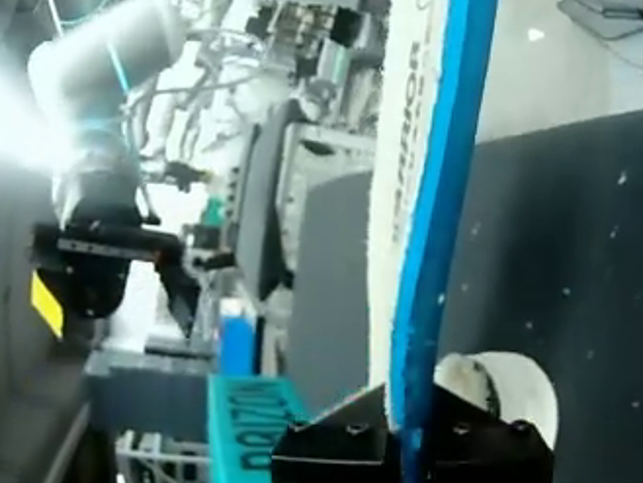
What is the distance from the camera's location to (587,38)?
91.6 centimetres

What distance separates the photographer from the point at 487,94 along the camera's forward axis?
1.421 m

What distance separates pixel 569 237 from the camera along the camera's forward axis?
0.640 feet

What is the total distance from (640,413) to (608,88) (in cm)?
99.7

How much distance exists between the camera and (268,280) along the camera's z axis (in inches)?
54.77

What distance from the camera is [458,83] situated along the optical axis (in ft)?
0.197

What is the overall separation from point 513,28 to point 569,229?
1.482 meters

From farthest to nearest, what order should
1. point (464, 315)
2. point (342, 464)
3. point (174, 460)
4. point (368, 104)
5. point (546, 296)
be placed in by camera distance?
1. point (174, 460)
2. point (368, 104)
3. point (464, 315)
4. point (546, 296)
5. point (342, 464)

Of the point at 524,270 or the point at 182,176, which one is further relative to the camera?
the point at 182,176

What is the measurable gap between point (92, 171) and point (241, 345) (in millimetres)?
1292

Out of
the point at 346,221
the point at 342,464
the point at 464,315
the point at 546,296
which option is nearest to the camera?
the point at 342,464

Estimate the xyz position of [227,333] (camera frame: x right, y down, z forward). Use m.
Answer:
(-0.372, 0.349, 1.552)

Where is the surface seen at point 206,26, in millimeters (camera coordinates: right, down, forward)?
(-558, -940, 1625)

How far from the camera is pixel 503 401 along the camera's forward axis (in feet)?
0.624

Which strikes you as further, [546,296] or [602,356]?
[546,296]

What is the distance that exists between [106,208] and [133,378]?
5.696ft

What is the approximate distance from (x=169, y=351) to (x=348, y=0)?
6.653 feet

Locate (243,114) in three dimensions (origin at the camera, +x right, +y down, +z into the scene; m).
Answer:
(-0.861, -1.318, 4.183)

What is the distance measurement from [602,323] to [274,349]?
139.2 cm

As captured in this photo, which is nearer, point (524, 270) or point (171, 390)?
point (524, 270)

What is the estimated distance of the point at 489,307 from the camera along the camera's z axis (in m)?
0.254

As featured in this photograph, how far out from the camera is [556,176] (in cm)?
21.0

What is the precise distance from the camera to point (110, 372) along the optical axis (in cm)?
171.9
